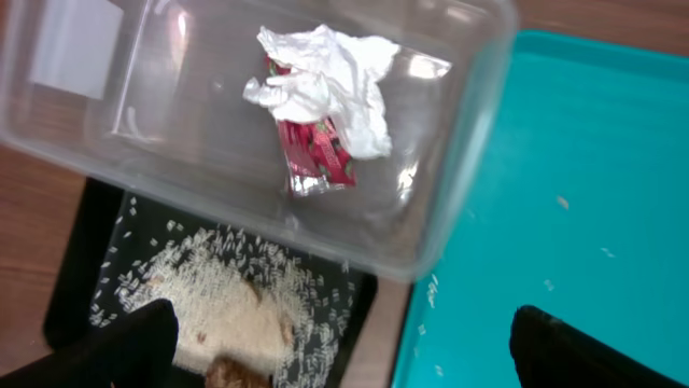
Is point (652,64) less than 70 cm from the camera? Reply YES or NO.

YES

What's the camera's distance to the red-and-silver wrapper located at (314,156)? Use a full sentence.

The range from the camera to the red-and-silver wrapper located at (314,156) is 29.3 cm.

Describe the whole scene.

A clear plastic tub holding a crumpled white tissue and a red wrapper sits on a brown wooden surface. Below it is a black tray with scattered white grains and a pale tan item, and to the right is a teal tray with a few stray bits on it. Two dark gripper fingers show at the bottom of the view.

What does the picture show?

It shows a robot gripper's view of a clear tub with bits of trash in it, next to a black tray with food remains and a teal tray.

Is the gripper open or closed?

Open

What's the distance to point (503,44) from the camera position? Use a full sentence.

The depth at point (503,44) is 20.5 cm.

